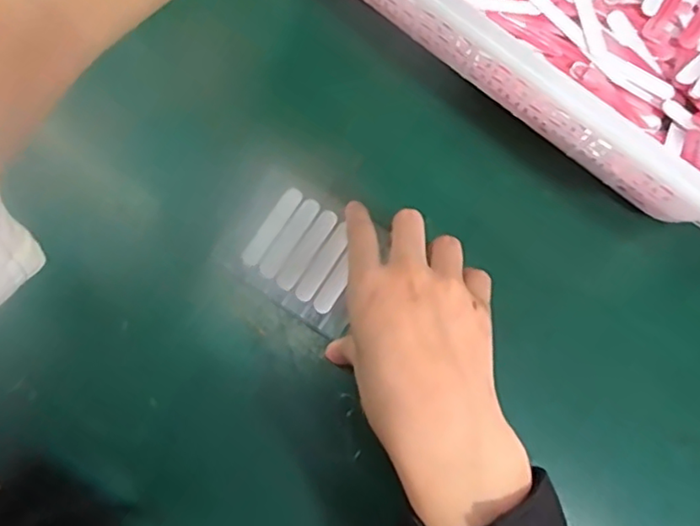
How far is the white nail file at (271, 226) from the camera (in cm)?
34.0
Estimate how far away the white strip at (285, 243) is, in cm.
33.6
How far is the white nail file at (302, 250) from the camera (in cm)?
33.4
